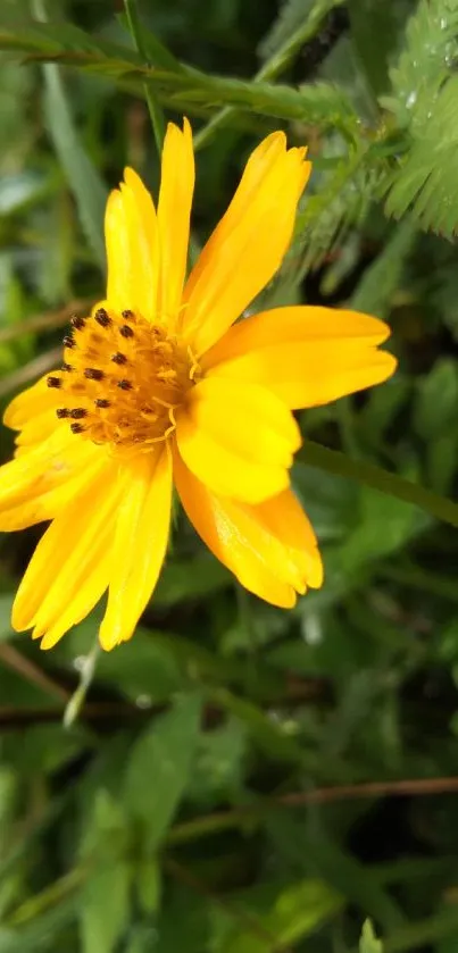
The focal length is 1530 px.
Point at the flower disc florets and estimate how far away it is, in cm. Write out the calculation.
Pixel: (123, 379)
Opposite edges: (72, 320), (169, 433)
Size in the image = sqrt((169 - 72)^2 + (433 - 320)^2) = 149 px
Actual size ≈ 1.1 cm
Depth = focal length * actual size / size in the image = 1530 * 1.1 / 149 = 11.3 cm
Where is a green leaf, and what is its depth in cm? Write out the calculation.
Pixel: (75, 164)
Opposite edges: (46, 66), (102, 268)
Size in the image = sqrt((102 - 46)^2 + (268 - 66)^2) = 210 px
Actual size ≈ 2.1 cm
Depth = focal length * actual size / size in the image = 1530 * 2.1 / 210 = 15.3 cm
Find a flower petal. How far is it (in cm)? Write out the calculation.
Pixel: (244, 242)
Opposite edges: (194, 351), (292, 149)
Size in the image = sqrt((292 - 194)^2 + (351 - 149)^2) = 225 px
Actual size ≈ 1.5 cm
Depth = focal length * actual size / size in the image = 1530 * 1.5 / 225 = 10.2 cm
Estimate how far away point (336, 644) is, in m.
0.158
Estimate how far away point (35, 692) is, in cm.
17.9
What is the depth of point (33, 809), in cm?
18.0
